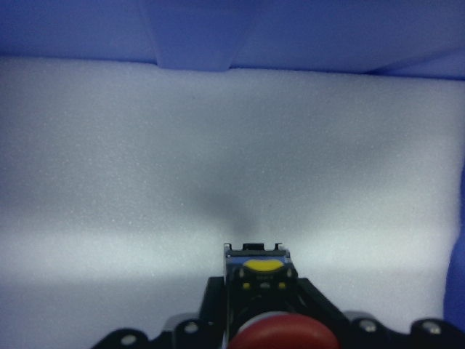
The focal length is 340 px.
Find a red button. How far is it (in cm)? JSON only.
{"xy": [280, 331], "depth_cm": 10.1}
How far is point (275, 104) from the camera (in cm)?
17.6
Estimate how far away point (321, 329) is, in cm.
10.7
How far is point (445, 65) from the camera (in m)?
0.163
